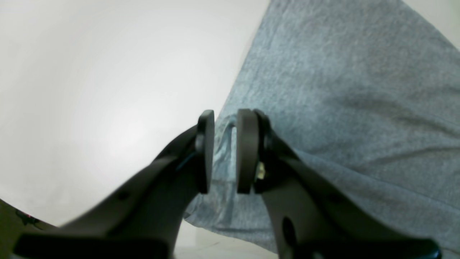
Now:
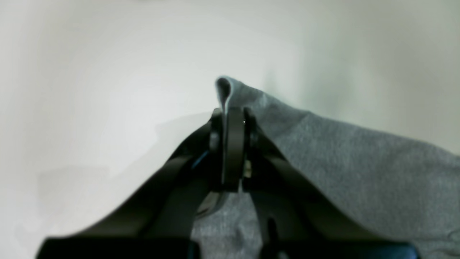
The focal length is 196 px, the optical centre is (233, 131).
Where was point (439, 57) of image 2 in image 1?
out of view
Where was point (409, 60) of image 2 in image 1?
out of view
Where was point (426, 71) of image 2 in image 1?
out of view
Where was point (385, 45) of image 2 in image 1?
out of view
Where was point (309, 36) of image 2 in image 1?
out of view
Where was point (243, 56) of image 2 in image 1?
out of view
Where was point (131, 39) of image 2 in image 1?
out of view
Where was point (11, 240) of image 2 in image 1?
[169, 29]
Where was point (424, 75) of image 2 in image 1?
out of view
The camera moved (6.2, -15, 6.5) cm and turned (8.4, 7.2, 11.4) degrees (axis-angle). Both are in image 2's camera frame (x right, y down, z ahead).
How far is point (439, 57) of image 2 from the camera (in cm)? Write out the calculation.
Same point in image 1: out of view, so can't triangulate
Depth by eye: about 23.1 cm
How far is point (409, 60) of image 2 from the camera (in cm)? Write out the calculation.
Same point in image 1: out of view, so can't triangulate
Depth by eye: about 22.4 cm
